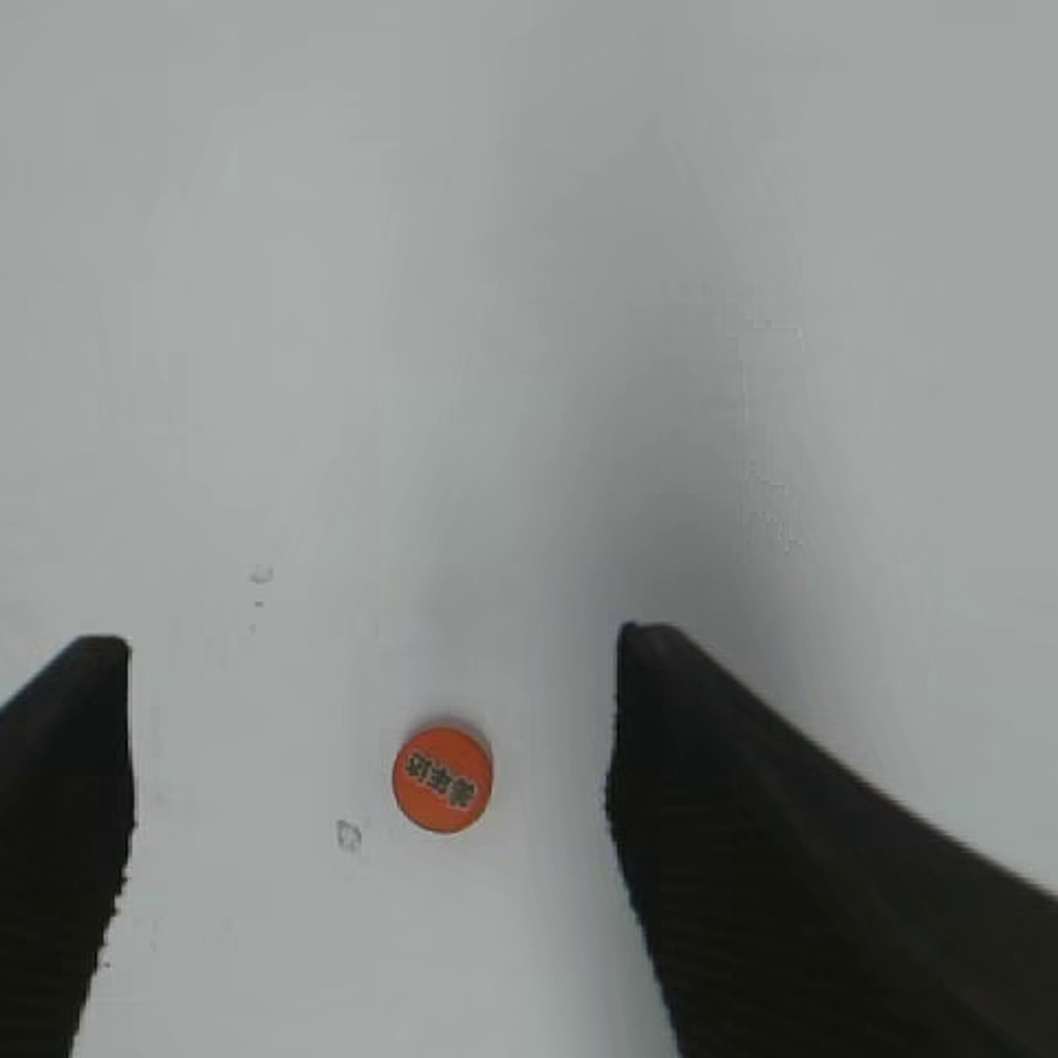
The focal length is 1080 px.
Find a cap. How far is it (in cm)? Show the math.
Position in the image: (444, 776)
Edge pixels: (441, 721), (441, 834)
Apparent span = 834 − 721 = 113 px
True span ≈ 3.1 cm
Distance = focal length × true span ÷ apparent span = 1080 × 3.1 ÷ 113 = 29.6 cm
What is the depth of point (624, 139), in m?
0.363
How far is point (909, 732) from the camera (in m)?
0.302
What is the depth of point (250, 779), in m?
0.325
